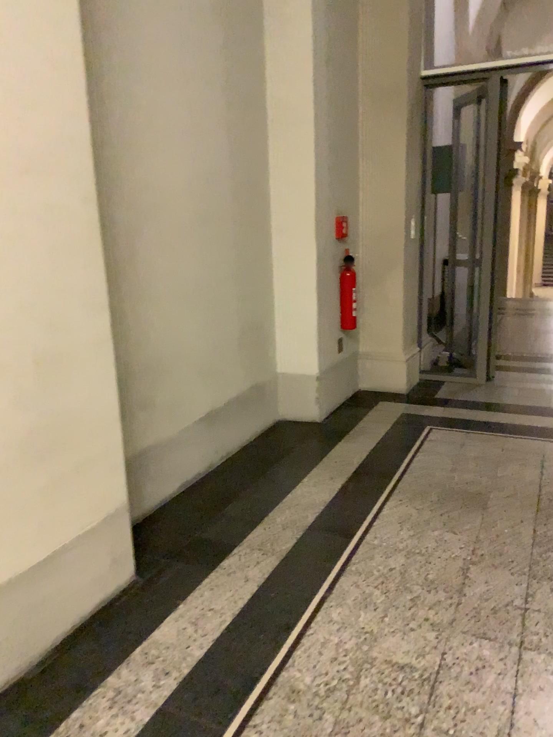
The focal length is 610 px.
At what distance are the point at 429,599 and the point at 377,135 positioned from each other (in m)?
3.16

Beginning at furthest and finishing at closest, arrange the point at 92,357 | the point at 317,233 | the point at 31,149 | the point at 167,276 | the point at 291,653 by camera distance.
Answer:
the point at 317,233, the point at 167,276, the point at 92,357, the point at 291,653, the point at 31,149

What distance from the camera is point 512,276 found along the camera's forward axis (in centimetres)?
439

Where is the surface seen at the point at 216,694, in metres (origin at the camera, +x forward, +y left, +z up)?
(1.64, 0.16, -0.90)

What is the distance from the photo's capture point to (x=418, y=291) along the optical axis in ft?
15.1

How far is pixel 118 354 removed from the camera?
8.07ft

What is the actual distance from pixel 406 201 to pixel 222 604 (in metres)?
3.14

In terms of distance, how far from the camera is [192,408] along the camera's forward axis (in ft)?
9.74

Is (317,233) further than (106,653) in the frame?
Yes

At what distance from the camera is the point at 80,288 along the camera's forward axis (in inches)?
73.1

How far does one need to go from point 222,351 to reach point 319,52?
5.89 feet

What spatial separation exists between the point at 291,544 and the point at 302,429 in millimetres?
1392

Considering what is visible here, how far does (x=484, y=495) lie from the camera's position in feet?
8.98

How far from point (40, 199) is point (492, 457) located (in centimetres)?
249

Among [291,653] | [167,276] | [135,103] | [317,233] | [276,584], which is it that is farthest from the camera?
[317,233]

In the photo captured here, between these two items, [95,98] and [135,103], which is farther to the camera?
[135,103]

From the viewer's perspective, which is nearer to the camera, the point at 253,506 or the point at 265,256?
the point at 253,506

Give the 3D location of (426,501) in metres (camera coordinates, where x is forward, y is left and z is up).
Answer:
(2.71, -0.67, -0.63)

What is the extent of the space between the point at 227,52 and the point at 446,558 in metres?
2.56

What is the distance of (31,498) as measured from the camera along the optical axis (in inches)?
68.3

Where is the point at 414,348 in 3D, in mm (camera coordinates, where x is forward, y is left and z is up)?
(4445, -1018, 88)

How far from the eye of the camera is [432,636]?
1826mm

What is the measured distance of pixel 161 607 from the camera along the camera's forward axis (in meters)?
2.01
